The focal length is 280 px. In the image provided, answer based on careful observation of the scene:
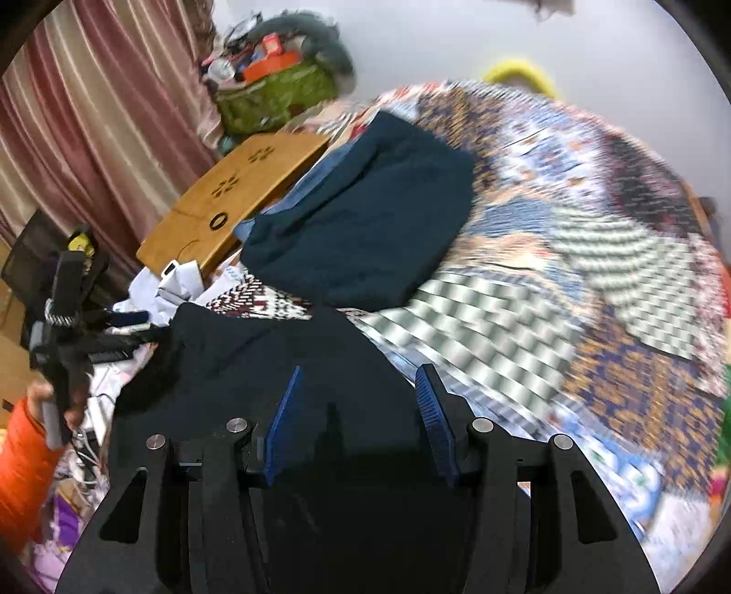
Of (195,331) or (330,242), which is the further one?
(330,242)

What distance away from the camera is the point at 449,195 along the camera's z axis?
356 millimetres

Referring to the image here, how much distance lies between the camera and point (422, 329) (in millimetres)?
221

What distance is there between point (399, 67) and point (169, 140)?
1.263 m

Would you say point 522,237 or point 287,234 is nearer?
point 522,237

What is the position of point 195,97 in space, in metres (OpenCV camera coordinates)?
(-0.949, -1.203, 1.120)

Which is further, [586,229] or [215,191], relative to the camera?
[215,191]

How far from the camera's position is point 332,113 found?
77.2 centimetres

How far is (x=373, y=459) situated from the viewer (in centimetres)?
14.9

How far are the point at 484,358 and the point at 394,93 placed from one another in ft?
2.063

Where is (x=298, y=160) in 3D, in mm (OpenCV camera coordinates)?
(-135, -323, 579)

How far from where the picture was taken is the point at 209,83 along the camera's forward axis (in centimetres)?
111.7

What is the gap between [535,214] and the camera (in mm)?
268

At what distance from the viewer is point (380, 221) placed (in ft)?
1.131

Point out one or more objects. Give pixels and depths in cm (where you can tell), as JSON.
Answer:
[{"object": "striped curtain", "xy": [90, 114]}, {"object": "folded teal garment", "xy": [365, 228], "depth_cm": 34.2}]

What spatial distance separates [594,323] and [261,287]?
38.8 cm

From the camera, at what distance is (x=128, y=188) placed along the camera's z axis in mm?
1004

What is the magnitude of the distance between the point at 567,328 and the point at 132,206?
1.692 metres
